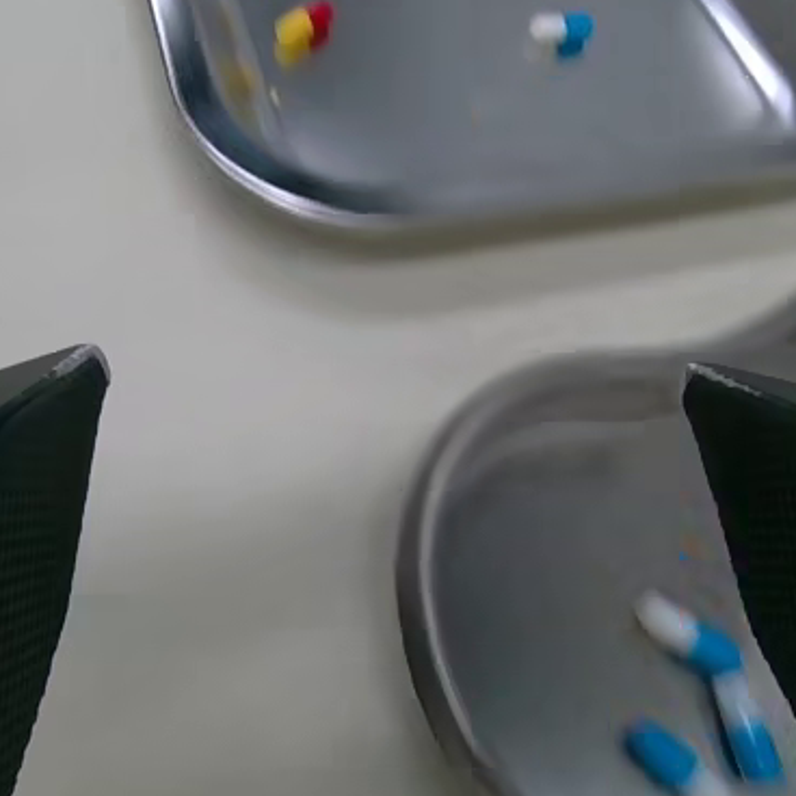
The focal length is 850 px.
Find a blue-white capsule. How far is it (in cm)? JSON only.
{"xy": [710, 652], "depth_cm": 15.9}
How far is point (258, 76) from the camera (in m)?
0.223
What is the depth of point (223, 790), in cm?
13.2
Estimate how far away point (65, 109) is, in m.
0.208
